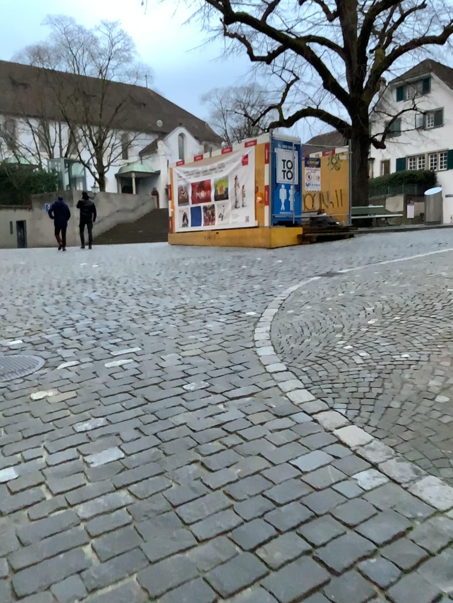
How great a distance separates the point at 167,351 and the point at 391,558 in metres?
2.78

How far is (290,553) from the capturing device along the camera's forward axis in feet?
6.13

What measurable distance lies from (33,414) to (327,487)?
186 cm

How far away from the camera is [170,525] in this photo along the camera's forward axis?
2021 millimetres

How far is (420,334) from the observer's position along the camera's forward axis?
4234 millimetres

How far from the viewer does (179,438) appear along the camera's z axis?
2775 mm

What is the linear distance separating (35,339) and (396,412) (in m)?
3.32

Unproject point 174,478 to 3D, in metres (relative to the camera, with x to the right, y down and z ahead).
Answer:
(-0.24, 0.87, 2.37)

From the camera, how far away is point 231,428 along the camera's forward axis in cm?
288

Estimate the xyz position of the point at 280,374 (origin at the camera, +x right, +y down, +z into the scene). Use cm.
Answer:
(41, 59, 373)

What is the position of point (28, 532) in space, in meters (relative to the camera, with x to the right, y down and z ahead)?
(-0.78, 0.94, 2.00)

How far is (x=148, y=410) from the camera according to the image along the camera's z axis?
10.3 feet

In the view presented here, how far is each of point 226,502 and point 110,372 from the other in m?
1.90

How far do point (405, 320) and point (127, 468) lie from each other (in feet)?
10.4

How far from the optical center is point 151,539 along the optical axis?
194cm

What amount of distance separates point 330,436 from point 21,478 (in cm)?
160

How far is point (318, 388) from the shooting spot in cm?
341

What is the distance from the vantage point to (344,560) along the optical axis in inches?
72.4
